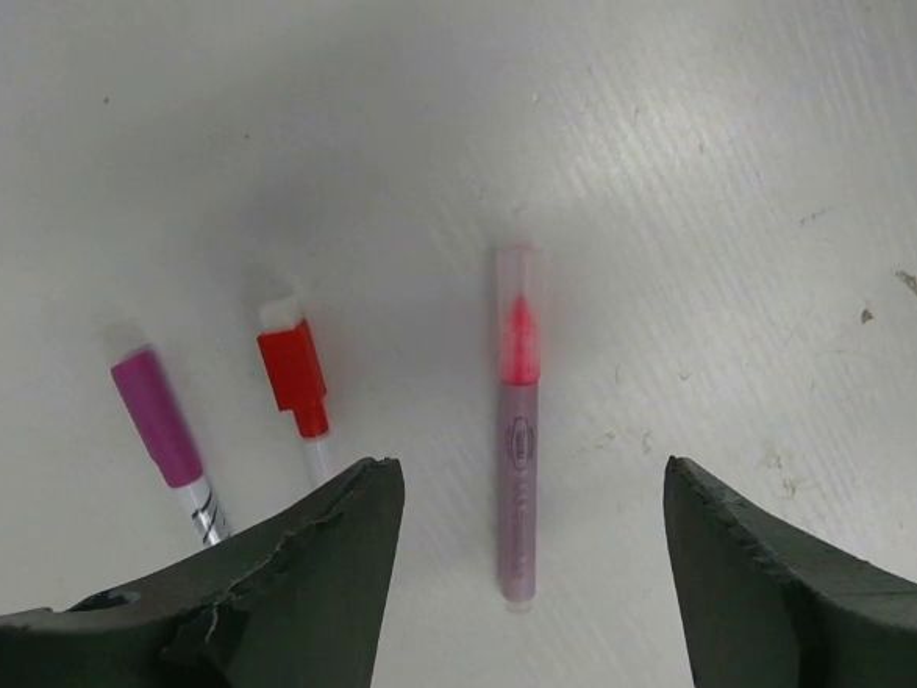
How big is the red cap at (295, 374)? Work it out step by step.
Physical size ≈ 3.3 cm
Edges: (282, 330), (315, 437)
Size in pixels = √((315 − 282)² + (437 − 330)²) = 112 px
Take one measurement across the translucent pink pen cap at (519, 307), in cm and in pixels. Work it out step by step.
Physical size ≈ 4.1 cm
Edges: (519, 246), (519, 385)
Size in pixels = 385 − 246 = 139 px
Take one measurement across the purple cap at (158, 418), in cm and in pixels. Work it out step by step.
Physical size ≈ 4.2 cm
Edges: (129, 354), (188, 484)
Size in pixels = √((188 − 129)² + (484 − 354)²) = 143 px
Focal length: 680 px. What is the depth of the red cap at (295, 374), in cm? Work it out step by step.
Distance = focal length × physical size ÷ size in pixels = 680 × 3.3 ÷ 112 = 20.0 cm
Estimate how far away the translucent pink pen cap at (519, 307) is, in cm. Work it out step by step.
Distance = focal length × physical size ÷ size in pixels = 680 × 4.1 ÷ 139 = 20.1 cm
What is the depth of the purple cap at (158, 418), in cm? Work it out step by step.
Distance = focal length × physical size ÷ size in pixels = 680 × 4.2 ÷ 143 = 20.0 cm
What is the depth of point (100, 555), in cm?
21.9
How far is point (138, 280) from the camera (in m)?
0.19
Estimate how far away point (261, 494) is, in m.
0.21
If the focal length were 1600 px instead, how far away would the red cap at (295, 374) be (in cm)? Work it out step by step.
Distance = focal length × physical size ÷ size in pixels = 1600 × 3.3 ÷ 112 = 47.1 cm
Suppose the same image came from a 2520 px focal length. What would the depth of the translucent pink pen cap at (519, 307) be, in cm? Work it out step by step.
Distance = focal length × physical size ÷ size in pixels = 2520 × 4.1 ÷ 139 = 74.3 cm
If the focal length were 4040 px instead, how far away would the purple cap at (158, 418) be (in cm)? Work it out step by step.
Distance = focal length × physical size ÷ size in pixels = 4040 × 4.2 ÷ 143 = 118.7 cm
